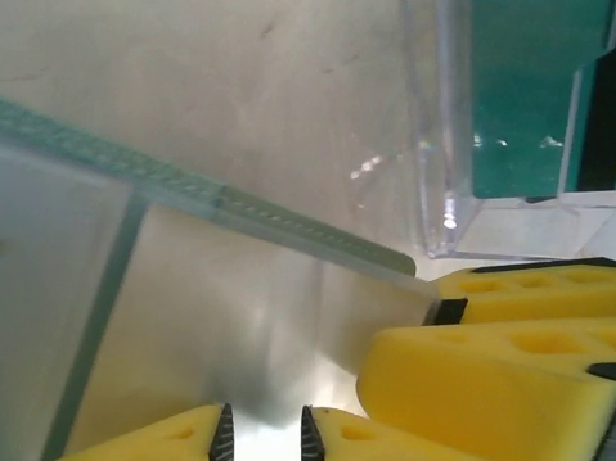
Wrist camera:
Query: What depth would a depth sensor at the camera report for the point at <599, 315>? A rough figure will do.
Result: 0.11 metres
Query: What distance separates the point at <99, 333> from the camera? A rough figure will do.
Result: 0.09 metres
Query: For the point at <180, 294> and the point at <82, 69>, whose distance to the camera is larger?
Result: The point at <180, 294>
